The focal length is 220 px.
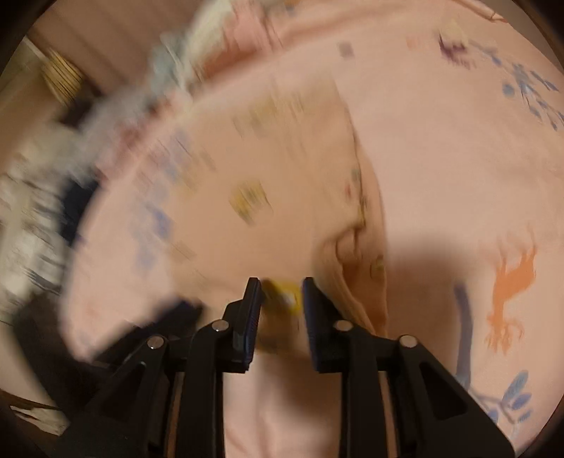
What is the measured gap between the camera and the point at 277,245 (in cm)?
15.4

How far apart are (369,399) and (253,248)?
13.3 cm

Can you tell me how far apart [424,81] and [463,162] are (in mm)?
121

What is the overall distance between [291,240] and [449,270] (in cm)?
10.8

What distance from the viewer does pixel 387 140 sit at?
0.151m

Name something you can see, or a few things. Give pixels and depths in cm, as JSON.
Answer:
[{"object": "garment", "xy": [264, 183], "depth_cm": 18.6}]

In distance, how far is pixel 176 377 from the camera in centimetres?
6.1

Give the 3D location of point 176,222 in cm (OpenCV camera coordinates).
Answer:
(-12.4, -0.8, 23.1)

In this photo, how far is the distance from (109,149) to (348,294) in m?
0.964

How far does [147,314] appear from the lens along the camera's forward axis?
7.67 inches

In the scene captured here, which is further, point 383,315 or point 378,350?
point 383,315

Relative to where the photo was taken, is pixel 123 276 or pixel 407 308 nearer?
pixel 407 308

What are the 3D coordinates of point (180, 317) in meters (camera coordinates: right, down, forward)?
(-0.075, 0.065, 0.138)

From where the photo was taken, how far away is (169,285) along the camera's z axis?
0.641 feet

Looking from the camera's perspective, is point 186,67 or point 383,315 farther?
point 186,67

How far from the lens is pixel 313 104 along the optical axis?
0.205 metres

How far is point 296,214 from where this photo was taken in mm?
157

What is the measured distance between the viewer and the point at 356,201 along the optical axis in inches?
5.35
